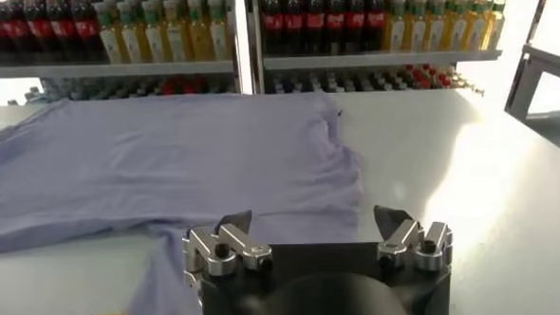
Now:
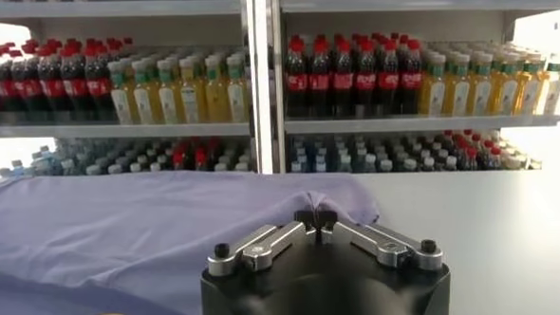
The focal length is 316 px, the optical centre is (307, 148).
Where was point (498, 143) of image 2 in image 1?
[451, 77]
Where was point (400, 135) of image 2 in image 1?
[367, 70]
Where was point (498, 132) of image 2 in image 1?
[453, 66]
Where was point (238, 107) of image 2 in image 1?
[221, 46]
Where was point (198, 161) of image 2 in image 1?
hidden
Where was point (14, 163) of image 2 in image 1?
[10, 103]
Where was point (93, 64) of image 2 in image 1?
[78, 4]
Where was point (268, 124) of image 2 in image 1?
[248, 62]
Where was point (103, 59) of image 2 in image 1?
[87, 0]
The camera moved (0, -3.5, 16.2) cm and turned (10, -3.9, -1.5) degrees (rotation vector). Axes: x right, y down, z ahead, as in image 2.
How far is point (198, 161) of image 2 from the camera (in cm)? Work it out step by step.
Same point in image 1: hidden, so can't triangulate
Depth by eye ≈ 104.0 cm
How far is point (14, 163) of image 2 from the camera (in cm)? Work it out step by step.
Same point in image 1: (10, 103)
Lens distortion: small
With the camera's turn undone = (10, 103) rotated by (-10, 3.9, 1.5) degrees = (51, 153)
Parallax in x = 51 - 14 = 37 px
Pixels from centre = 51 - 307 = -256 px
Depth = (focal length * move right - pixels from centre * move ahead) / parallax = (316 * 0 - (-256) * 16.2) / 37 = (0 - (-4147.2)) / 37 = 4147.2 / 37 = 112.1 cm
